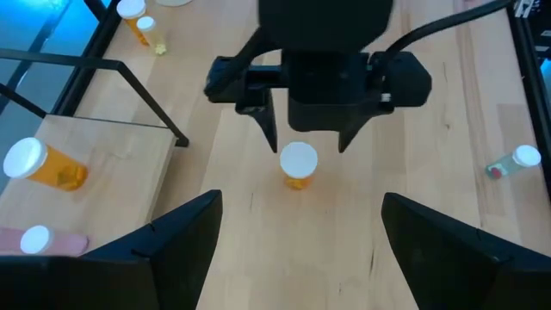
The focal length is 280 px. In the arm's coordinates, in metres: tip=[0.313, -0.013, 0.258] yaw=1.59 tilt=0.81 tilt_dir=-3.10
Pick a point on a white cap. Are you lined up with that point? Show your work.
White cap: at (27, 153)
Spot straight below the gripper: (290, 268)
Offset right in the image ≈ -0.281 m
Offset up in the image ≈ 0.103 m
Image right, in the arm's axes = (cos(yaw), sin(yaw)) = (cos(1.59), sin(1.59)) = (-0.019, 1.000)
Image up, in the arm's axes = (-sin(yaw), cos(yaw)) = (-1.000, -0.019)
Move = offset right × image right + offset up × image up = -0.281 × (-0.019, 1.000) + 0.103 × (-1.000, -0.019) = (-0.098, -0.283) m
Target = tip + move = (0.313, -0.013) + (-0.098, -0.283) = (0.215, -0.296) m
Distance to move = √((-0.098)² + (-0.283)²) = 0.299 m
Lined up (within 0.02 m)? 0.299 ≥ 0.02, so no
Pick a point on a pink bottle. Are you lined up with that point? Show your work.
Pink bottle: at (45, 241)
Spot straight below the gripper: (290, 268)
Offset right in the image ≈ -0.240 m
Offset up in the image ≈ 0.015 m
Image right, in the arm's axes = (cos(yaw), sin(yaw)) = (cos(1.59), sin(1.59)) = (-0.019, 1.000)
Image up, in the arm's axes = (-sin(yaw), cos(yaw)) = (-1.000, -0.019)
Move = offset right × image right + offset up × image up = -0.240 × (-0.019, 1.000) + 0.015 × (-1.000, -0.019) = (-0.010, -0.240) m
Target = tip + move = (0.313, -0.013) + (-0.010, -0.240) = (0.303, -0.253) m
Distance to move = √((-0.010)² + (-0.240)²) = 0.240 m
Lined up (within 0.02 m)? 0.240 ≥ 0.02, so no
